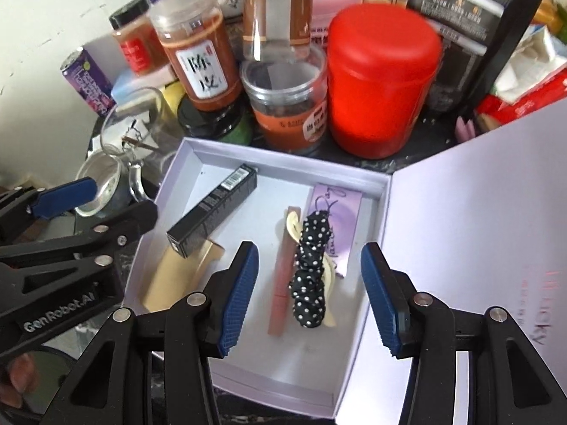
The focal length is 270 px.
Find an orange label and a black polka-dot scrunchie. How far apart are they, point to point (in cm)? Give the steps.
Orange label: pixel (297, 132), depth ≈ 26.8 cm
Black polka-dot scrunchie: pixel (306, 286), depth ≈ 20.0 cm
Offset in the image plane ≈ 13.5 cm
Depth offset = 26.8 - 20.0 = 6.8 cm
Distance = √(offset in the image plane² + depth offset²) = √(13.5² + 6.8²) = 15.1 cm
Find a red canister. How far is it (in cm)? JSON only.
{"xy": [385, 52], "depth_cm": 17.6}
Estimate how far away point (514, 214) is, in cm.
10.9
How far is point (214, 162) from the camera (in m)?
0.299
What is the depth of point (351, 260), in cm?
25.4
